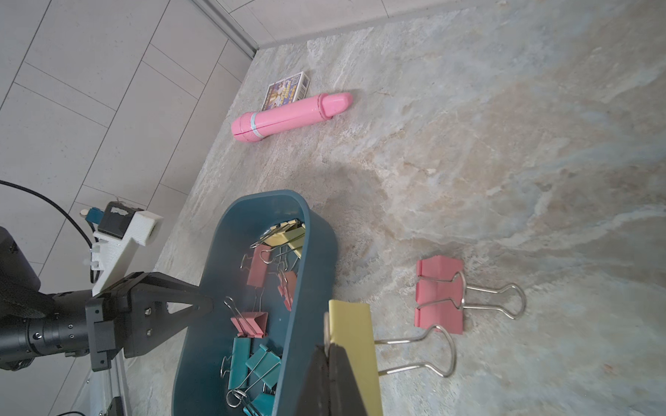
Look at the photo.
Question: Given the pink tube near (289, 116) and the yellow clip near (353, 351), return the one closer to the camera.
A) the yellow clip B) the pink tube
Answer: A) the yellow clip

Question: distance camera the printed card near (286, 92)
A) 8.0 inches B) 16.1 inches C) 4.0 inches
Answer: B) 16.1 inches

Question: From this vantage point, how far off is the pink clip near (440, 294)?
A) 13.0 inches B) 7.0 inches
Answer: B) 7.0 inches

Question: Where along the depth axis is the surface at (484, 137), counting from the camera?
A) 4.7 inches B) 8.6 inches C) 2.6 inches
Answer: B) 8.6 inches

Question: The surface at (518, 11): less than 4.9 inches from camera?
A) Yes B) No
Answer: B) No

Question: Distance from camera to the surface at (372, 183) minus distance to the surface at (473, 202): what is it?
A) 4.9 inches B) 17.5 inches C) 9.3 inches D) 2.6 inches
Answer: D) 2.6 inches

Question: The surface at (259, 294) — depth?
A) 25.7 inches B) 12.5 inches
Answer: B) 12.5 inches

